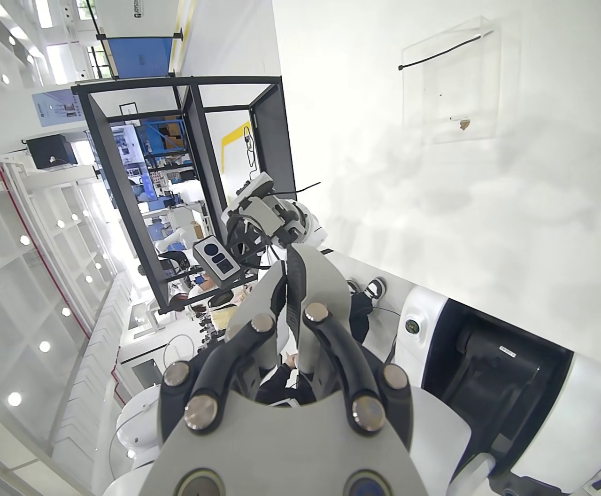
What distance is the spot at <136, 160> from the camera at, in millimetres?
The depth is 3608 millimetres.
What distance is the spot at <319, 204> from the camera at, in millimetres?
The depth is 561 millimetres.
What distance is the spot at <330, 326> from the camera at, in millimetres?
The depth is 78 millimetres.
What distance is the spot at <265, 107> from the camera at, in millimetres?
The depth is 1014 millimetres.
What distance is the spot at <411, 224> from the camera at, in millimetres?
The depth is 366 millimetres.
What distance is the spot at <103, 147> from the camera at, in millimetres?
The depth is 670 millimetres.
